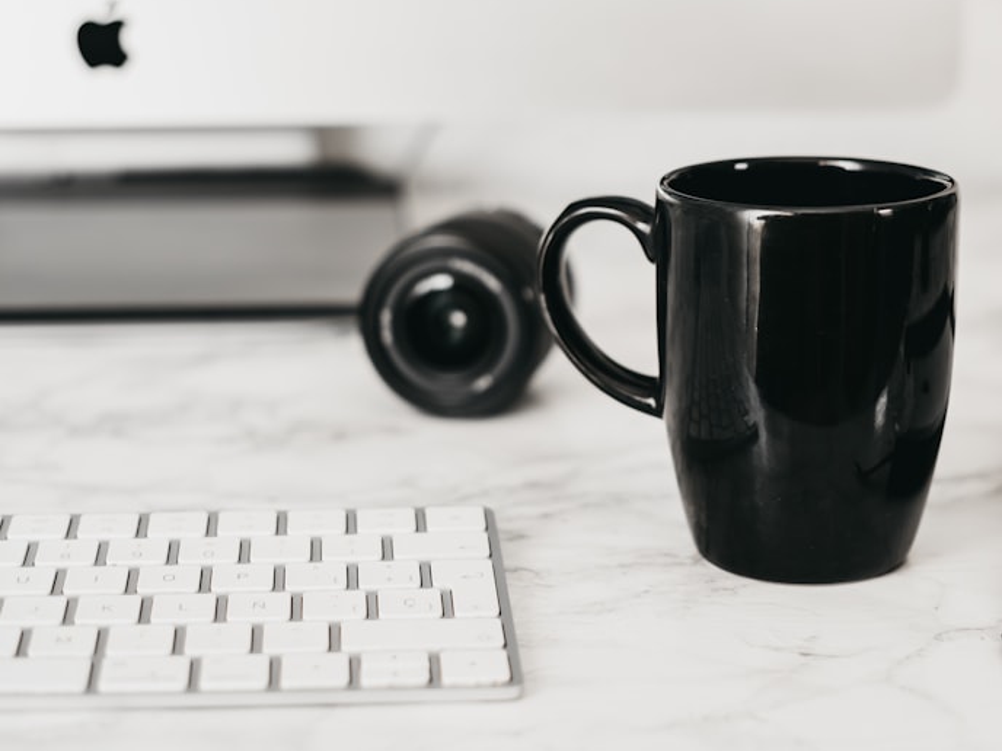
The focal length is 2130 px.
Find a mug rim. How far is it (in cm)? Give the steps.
Location: (811, 160)
Opposite edges: (657, 187), (954, 184)
Span in pixels = √((954 − 657)² + (187 − 184)²) = 297 px
Physical span ≈ 8.0 cm
Depth = focal length × physical span / span in pixels = 2130 × 8.0 / 297 = 57.4 cm
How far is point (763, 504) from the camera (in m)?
0.557
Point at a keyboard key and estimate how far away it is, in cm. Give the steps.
Location: (420, 635)
Opposite edges: (340, 636), (504, 633)
Span in pixels = √((504 − 340)² + (636 − 633)²) = 164 px
Physical span ≈ 4.0 cm
Depth = focal length × physical span / span in pixels = 2130 × 4.0 / 164 = 52.0 cm
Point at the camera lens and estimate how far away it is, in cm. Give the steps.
Location: (458, 315)
Opposite edges: (427, 409), (491, 211)
Span in pixels = √((491 − 427)² + (409 − 211)²) = 208 px
Physical span ≈ 6.8 cm
Depth = focal length × physical span / span in pixels = 2130 × 6.8 / 208 = 69.6 cm
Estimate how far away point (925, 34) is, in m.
0.734
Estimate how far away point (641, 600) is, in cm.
56.1
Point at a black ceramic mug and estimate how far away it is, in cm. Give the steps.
Location: (788, 352)
Opposite edges: (747, 160), (835, 579)
Span in pixels = √((835 − 747)² + (579 − 160)²) = 428 px
Physical span ≈ 11.1 cm
Depth = focal length × physical span / span in pixels = 2130 × 11.1 / 428 = 55.2 cm
